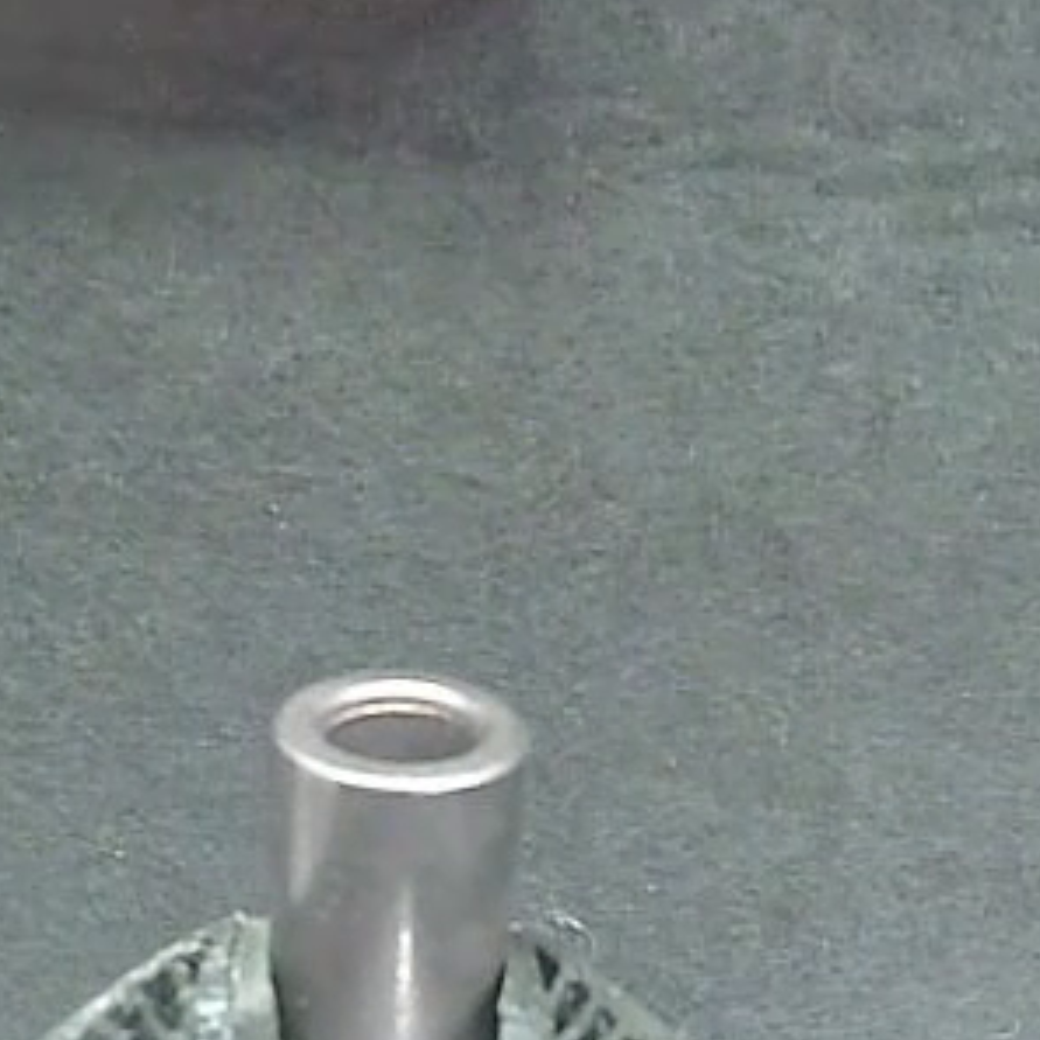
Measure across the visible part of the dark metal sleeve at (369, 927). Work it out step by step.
True size ≈ 1.8 cm
Endpoints: (271, 926), (505, 930)
Apparent size = √((505 - 271)² + (930 - 926)²) = 234 px
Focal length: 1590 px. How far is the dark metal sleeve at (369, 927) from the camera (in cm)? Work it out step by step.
Distance from the camera = focal length · true size / apparent size = 1590 · 1.8 / 234 = 12.2 cm
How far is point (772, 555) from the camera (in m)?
0.231
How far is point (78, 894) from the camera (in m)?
0.237
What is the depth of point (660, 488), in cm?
23.1
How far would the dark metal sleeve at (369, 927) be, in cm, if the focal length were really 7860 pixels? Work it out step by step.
Distance from the camera = focal length · true size / apparent size = 7860 · 1.8 / 234 = 60.5 cm
